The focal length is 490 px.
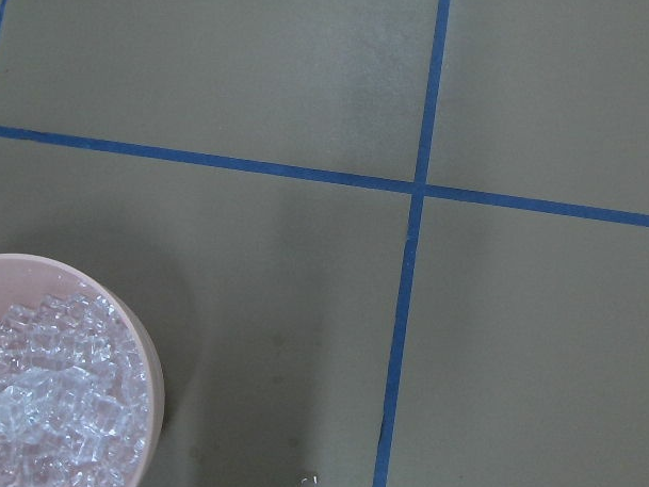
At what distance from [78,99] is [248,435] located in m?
0.327

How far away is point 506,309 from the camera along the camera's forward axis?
0.396 meters

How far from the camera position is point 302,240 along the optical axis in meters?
0.412

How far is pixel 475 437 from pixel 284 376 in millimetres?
157

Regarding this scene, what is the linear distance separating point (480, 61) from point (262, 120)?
0.198m

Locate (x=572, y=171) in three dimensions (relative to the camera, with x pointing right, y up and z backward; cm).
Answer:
(20.9, 6.1, -41.1)

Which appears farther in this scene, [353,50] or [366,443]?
[353,50]

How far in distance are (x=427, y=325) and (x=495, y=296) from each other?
0.195 ft

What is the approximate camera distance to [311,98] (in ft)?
1.418

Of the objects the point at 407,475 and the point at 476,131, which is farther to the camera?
the point at 476,131

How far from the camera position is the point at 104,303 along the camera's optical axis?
0.363 meters

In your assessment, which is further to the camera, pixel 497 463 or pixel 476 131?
pixel 476 131

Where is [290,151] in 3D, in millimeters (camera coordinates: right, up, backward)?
(-29, 79, -425)

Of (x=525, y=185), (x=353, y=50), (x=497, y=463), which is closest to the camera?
(x=497, y=463)

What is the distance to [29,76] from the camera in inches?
17.67

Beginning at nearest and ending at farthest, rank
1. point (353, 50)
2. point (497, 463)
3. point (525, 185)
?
point (497, 463) < point (525, 185) < point (353, 50)

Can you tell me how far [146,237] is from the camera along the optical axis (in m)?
0.419

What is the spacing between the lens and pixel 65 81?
0.446 metres

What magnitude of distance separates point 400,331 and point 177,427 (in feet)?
0.632

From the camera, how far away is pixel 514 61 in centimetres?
42.9

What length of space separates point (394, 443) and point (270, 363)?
116 millimetres

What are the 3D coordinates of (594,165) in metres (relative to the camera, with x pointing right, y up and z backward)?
(0.227, 0.066, -0.411)

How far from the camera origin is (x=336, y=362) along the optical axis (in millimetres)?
395
